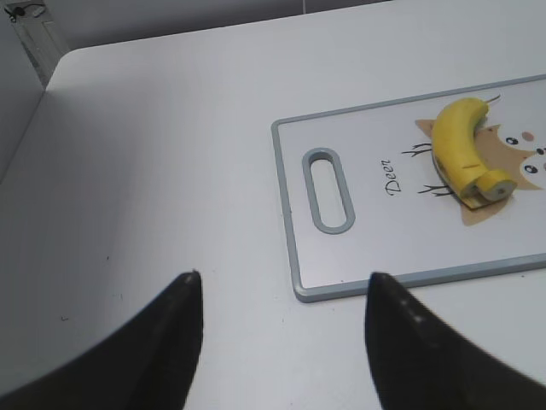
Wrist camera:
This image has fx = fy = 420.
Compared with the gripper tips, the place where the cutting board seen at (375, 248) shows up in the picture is higher.
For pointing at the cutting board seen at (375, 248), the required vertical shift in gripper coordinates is down.
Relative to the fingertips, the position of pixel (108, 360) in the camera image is lower.
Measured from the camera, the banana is 15.6 in away.
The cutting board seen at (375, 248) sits 10.4 in from the gripper's fingertips.
